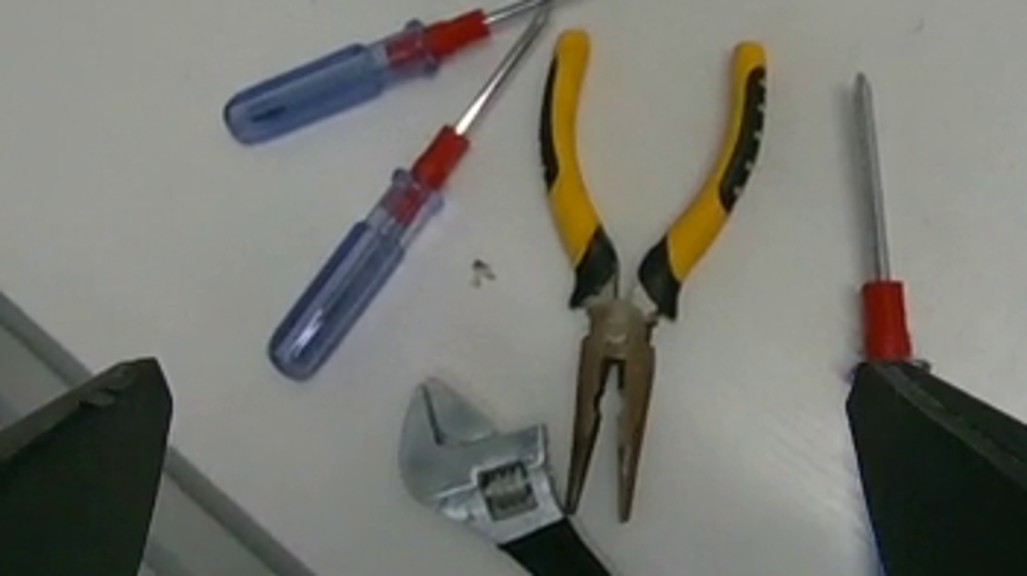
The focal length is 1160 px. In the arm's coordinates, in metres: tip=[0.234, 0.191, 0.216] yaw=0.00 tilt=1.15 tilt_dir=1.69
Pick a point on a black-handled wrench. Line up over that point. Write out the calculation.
Black-handled wrench: at (484, 475)
Where the gripper would land: (695, 487)
Offset right in the image ~ -0.066 m
Offset up in the image ~ 0.005 m
Image right, in the arm's axes = (cos(yaw), sin(yaw)) = (cos(0.00), sin(0.00)) = (1.000, 0.000)
Image up, in the arm's axes = (-sin(yaw), cos(yaw)) = (0.000, 1.000)
Move = offset right * image right + offset up * image up = -0.066 * (1.000, 0.000) + 0.005 * (0.000, 1.000) = (-0.066, 0.005) m
New position = tip + move = (0.234, 0.191) + (-0.066, 0.005) = (0.168, 0.196) m
Distance to move = sqrt((-0.066)**2 + 0.005**2) = 0.066 m
Lined up before moving (within 0.02 m)? 0.066 >= 0.02, so no
